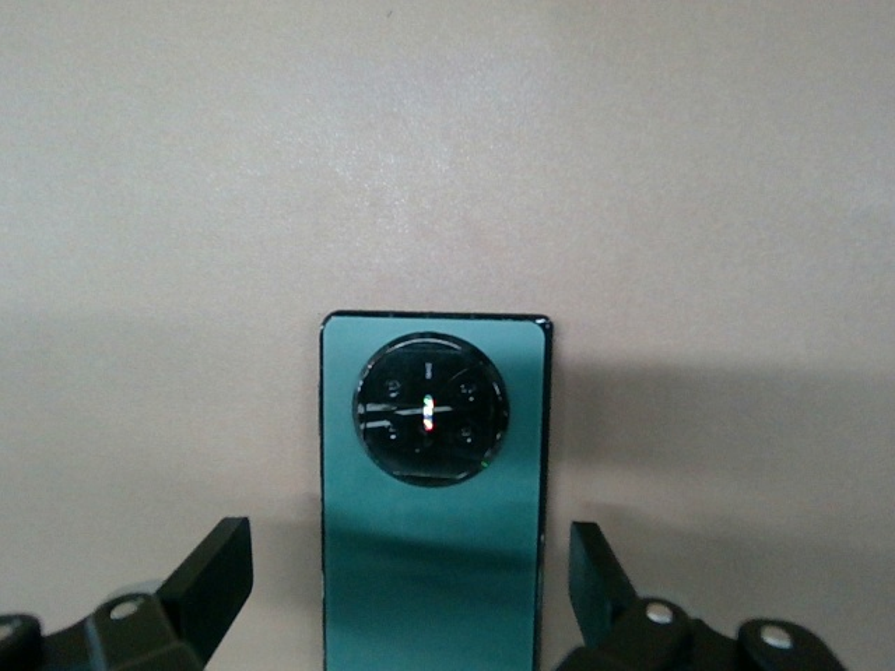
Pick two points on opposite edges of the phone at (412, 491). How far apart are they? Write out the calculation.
Actual span ≈ 7.0 cm
Edge pixels: (322, 491), (544, 491)
Span in pixels = 544 − 322 = 222 px
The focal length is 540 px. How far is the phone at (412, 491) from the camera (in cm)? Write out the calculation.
Depth = focal length × actual span ÷ span in pixels = 540 × 7.0 ÷ 222 = 17.0 cm
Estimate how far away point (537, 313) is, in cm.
17.0
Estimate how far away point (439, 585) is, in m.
0.172
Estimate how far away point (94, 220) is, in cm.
18.5
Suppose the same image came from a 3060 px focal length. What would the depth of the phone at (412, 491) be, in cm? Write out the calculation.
Depth = focal length × actual span ÷ span in pixels = 3060 × 7.0 ÷ 222 = 96.5 cm
